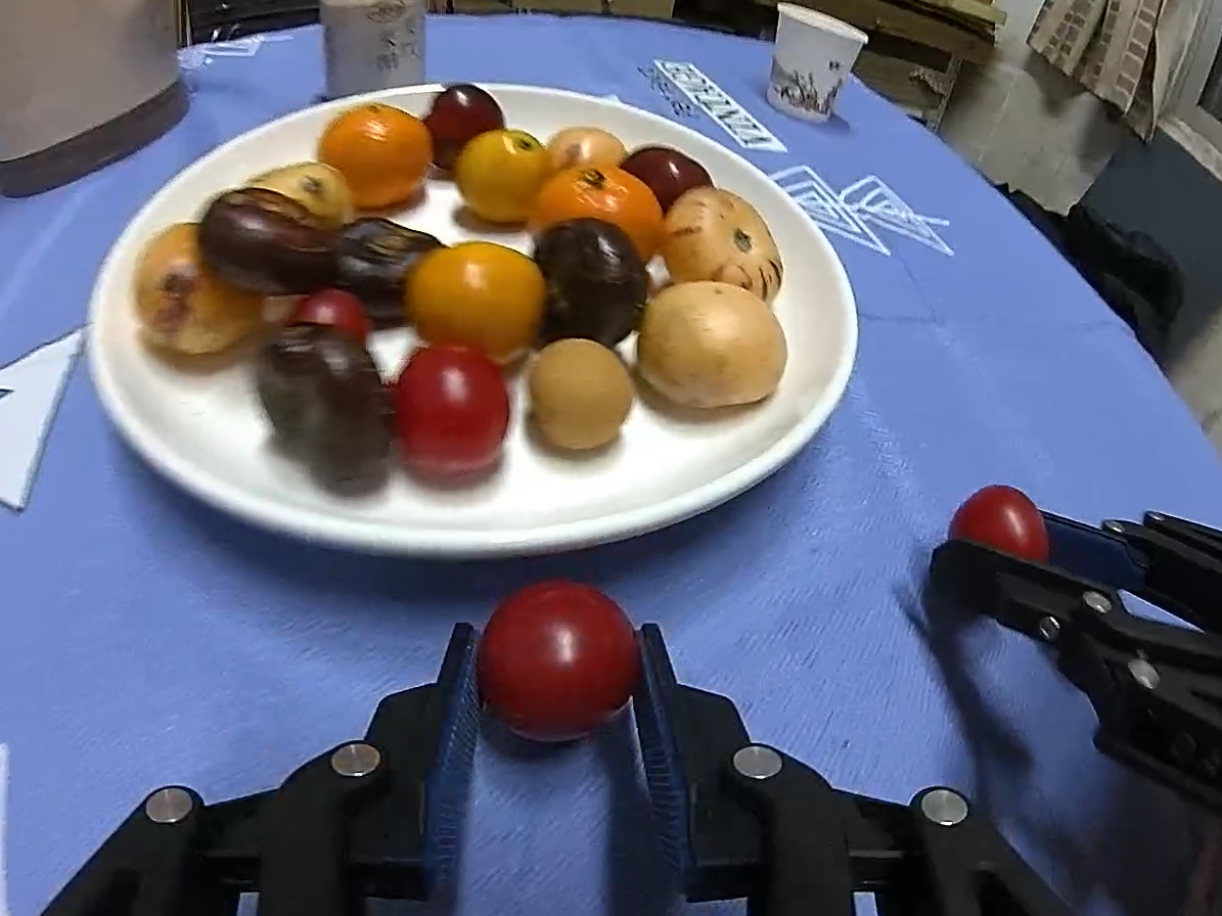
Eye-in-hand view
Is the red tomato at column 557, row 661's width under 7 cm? Yes.
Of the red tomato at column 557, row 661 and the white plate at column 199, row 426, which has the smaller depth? red tomato
